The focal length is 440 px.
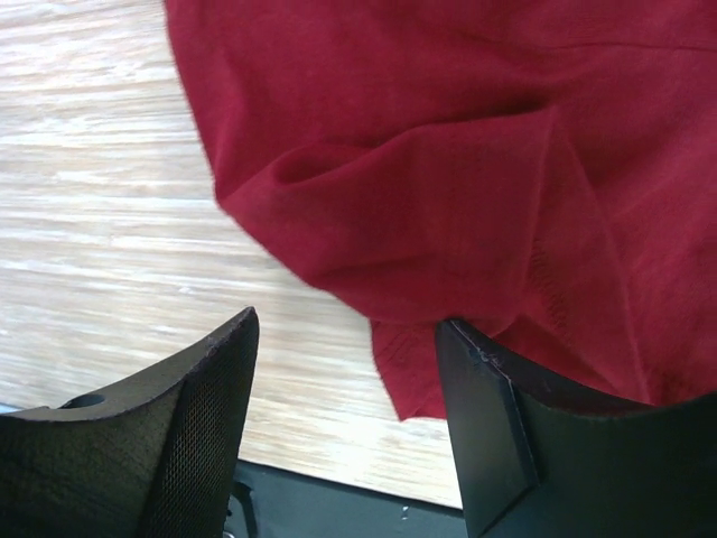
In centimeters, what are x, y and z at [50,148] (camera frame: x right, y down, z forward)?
(-13.5, -5.4, 19.0)

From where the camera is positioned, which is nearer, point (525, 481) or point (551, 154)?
point (525, 481)

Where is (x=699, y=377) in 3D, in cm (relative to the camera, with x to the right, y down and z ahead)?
(10.5, 3.3, 13.5)

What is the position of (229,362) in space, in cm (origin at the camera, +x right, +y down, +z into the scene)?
(-3.4, 2.4, 11.5)

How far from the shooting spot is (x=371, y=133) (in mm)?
142

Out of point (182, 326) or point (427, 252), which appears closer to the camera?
point (427, 252)

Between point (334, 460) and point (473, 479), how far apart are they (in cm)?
11.6

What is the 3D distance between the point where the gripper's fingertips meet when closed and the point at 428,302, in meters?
0.028

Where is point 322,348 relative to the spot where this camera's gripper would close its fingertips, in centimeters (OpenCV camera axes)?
(-1.2, 1.4, 3.5)

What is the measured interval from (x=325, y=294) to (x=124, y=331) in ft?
0.382

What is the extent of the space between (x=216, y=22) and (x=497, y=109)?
0.095 m

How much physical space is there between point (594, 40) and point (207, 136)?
0.410ft

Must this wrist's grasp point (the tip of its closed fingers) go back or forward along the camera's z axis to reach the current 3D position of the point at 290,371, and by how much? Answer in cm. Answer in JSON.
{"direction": "forward", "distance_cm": 4.6}

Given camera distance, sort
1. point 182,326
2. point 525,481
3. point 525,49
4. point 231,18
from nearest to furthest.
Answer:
point 525,481, point 525,49, point 231,18, point 182,326

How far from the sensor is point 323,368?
18.9 cm

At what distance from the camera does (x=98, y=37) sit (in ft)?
0.534

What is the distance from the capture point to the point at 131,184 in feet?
0.603

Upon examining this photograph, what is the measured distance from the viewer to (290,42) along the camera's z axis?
0.140 meters

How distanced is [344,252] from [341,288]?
16 millimetres

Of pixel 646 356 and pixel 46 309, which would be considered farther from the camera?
pixel 46 309

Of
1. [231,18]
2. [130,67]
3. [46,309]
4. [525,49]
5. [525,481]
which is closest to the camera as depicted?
[525,481]

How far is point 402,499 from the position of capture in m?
0.203

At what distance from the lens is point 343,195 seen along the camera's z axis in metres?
0.140

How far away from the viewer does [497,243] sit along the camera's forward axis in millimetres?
136

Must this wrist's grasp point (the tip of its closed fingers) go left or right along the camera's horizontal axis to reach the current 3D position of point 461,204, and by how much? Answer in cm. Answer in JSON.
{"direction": "right", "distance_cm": 3.4}

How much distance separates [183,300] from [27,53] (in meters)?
0.117

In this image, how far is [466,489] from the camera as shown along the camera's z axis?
112mm
